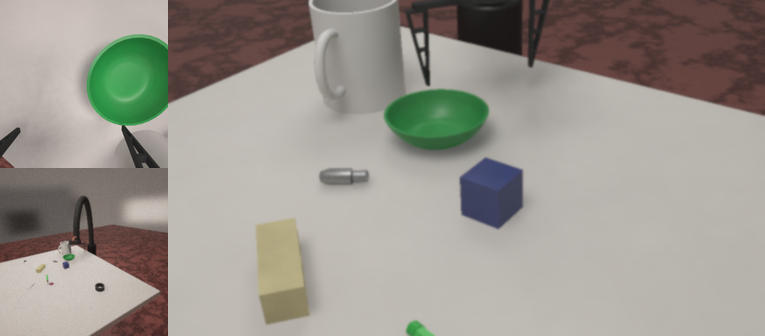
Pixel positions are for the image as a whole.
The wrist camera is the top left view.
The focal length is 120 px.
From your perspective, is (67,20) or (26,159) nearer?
(67,20)

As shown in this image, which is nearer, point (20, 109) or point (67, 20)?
point (67, 20)

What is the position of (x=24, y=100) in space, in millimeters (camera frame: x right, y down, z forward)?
(-74, 20, 154)

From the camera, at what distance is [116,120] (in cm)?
13.2

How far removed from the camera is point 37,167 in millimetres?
186

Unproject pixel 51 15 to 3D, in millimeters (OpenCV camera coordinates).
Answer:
(-33, -72, 126)

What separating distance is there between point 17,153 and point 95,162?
11.7 cm

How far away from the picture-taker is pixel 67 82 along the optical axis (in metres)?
0.147

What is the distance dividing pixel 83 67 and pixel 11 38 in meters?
0.084

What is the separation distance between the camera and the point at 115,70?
13.7 centimetres

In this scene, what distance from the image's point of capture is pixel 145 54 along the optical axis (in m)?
0.125

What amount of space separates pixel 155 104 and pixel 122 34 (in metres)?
0.089

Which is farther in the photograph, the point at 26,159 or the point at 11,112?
the point at 26,159

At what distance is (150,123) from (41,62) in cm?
16.8

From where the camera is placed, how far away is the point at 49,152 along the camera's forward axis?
0.583 feet

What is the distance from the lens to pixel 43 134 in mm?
168

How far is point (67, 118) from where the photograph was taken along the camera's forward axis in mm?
161

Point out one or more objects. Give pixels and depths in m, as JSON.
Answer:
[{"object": "bowl", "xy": [133, 79], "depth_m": 0.140}]
